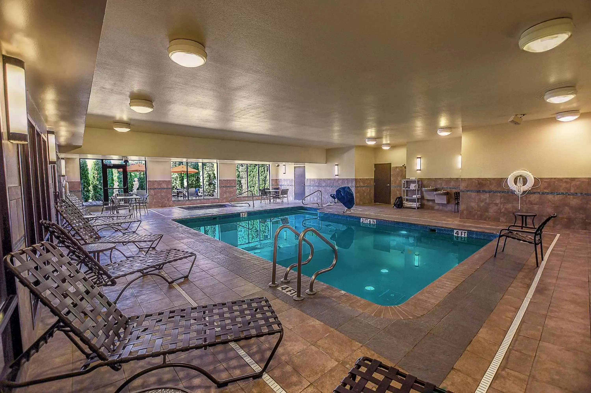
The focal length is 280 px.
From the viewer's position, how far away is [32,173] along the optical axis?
303 cm

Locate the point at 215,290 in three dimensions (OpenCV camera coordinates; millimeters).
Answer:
(-908, 1073, 3145)

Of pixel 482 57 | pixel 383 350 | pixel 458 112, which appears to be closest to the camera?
pixel 383 350

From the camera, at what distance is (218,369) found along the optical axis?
6.10 ft

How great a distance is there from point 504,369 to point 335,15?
287 centimetres

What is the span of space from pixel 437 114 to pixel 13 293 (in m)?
6.68

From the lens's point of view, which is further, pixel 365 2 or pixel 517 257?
pixel 517 257

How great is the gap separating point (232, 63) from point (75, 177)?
11263 millimetres

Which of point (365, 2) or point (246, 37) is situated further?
point (246, 37)

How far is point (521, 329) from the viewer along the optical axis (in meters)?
2.35

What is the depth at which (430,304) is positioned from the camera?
9.21 ft

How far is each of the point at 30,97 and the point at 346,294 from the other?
13.1 ft

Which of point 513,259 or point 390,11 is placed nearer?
point 390,11

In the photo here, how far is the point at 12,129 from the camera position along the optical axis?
1732mm

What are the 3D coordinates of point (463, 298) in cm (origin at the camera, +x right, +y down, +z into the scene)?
(178, 109, 294)

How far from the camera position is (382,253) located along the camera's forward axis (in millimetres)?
5973

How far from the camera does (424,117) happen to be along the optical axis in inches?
240

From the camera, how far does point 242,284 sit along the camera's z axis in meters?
3.33

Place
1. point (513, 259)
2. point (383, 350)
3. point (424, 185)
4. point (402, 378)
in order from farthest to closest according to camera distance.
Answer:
point (424, 185)
point (513, 259)
point (383, 350)
point (402, 378)

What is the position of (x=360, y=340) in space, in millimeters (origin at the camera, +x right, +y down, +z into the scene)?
(510, 1132, 2180)

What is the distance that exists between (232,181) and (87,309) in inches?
483

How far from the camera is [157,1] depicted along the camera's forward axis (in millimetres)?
2020

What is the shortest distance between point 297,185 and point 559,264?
12790 millimetres
